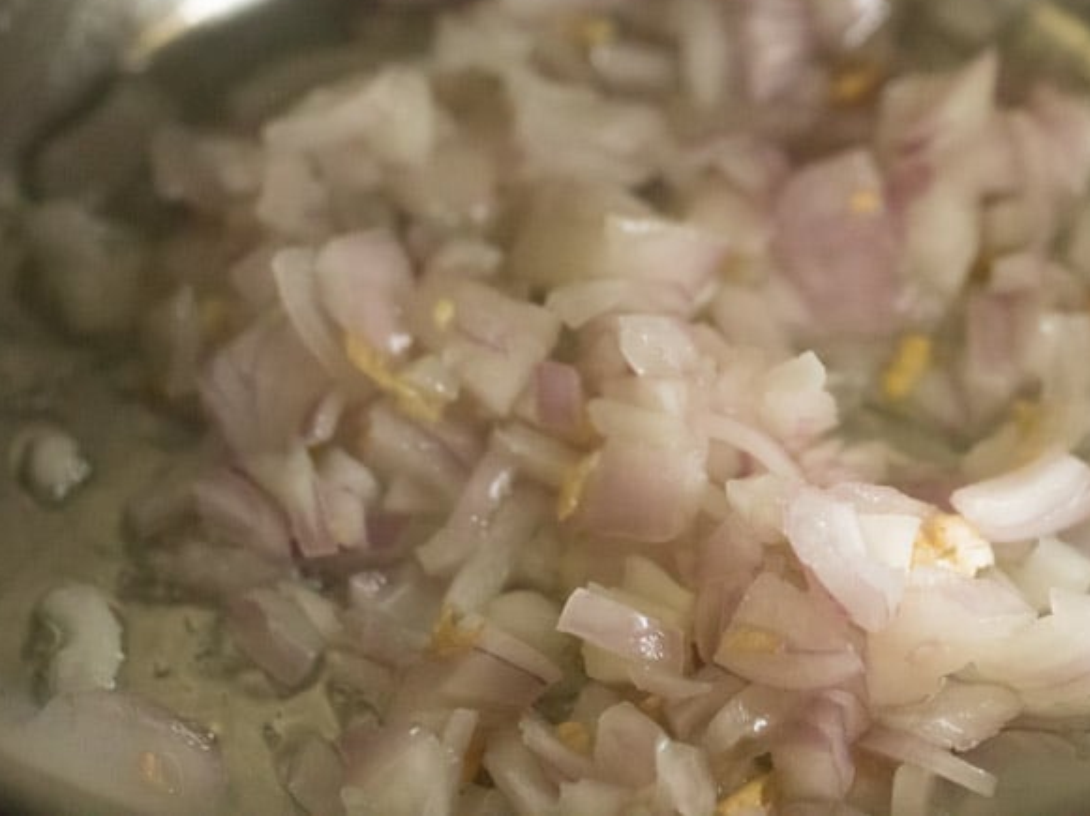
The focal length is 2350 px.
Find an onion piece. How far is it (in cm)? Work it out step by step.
Location: (841, 244)
Endpoints: (822, 160), (863, 334)
Size in pixels = sqrt((863 - 822)**2 + (334 - 160)**2) = 179 px
Actual size ~ 1.5 cm
Distance = focal length * actual size / size in pixels = 2350 * 1.5 / 179 = 19.7 cm
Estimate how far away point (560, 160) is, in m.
0.202
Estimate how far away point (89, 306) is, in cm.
19.7
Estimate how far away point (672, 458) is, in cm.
17.5
